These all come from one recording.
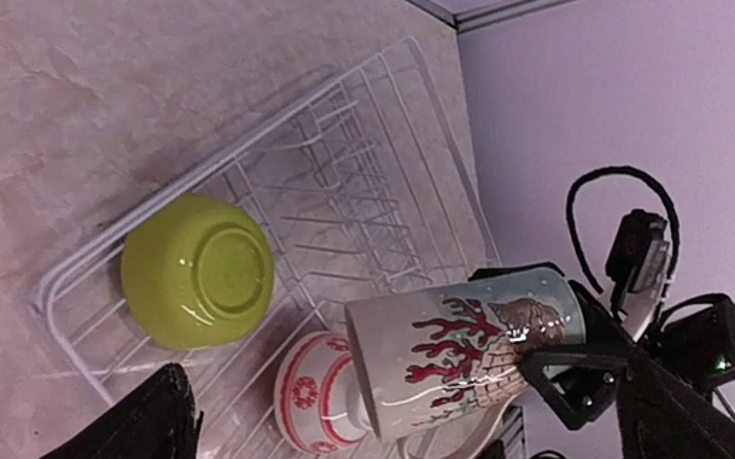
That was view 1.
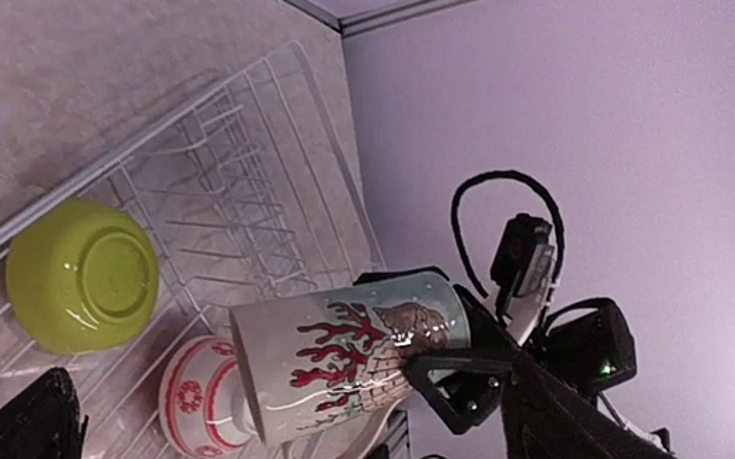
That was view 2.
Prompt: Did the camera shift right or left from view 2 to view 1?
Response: left

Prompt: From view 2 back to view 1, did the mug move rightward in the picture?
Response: yes

